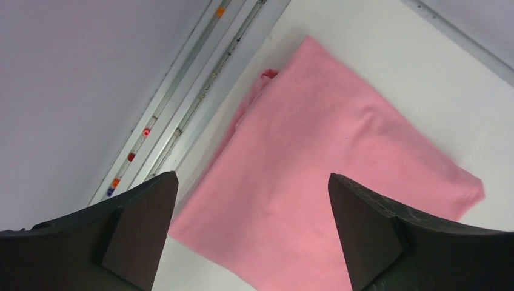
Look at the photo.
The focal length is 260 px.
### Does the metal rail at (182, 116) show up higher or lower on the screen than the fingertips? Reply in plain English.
The metal rail at (182, 116) is higher in the shot.

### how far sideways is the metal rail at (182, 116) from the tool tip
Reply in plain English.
74 mm to the left, approximately.

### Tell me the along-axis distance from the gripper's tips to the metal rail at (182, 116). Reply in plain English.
119 mm along the approach axis.

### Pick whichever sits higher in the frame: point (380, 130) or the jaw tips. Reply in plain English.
In the frame, point (380, 130) appears higher than the jaw tips.

